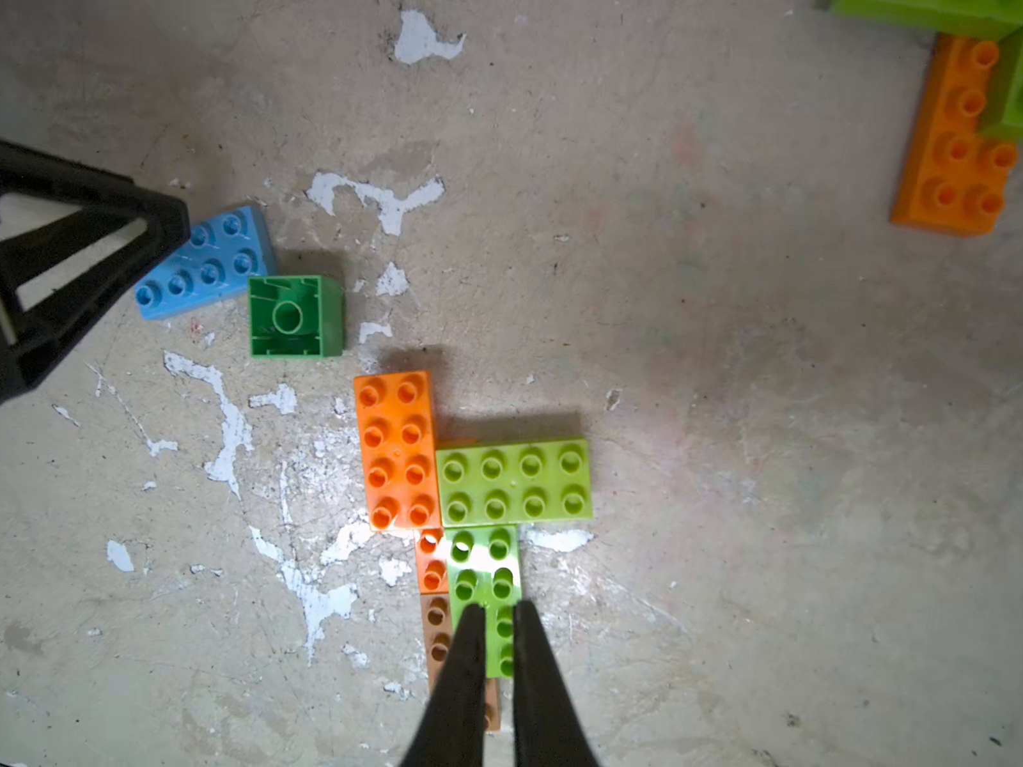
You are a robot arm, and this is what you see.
Input: Which way do you tap the lime green brick at (515, 488), right or left in this view, to close the gap between it and the dark green square brick at (296, 317)?
Output: left
Input: Would nudging the dark green square brick at (296, 317) rightward in the camera's view give it more room from the lime green brick at (515, 488)?
Output: no
Input: To keep the orange brick at (396, 452) from colliding with the blue brick at (208, 263), which sideways direction in the image should it not be moved, right or left?
Output: left
Input: To crop this photo so the blue brick at (208, 263) is cut out but the orange brick at (396, 452) stays in, which side should be trimmed: left or right?
Output: left
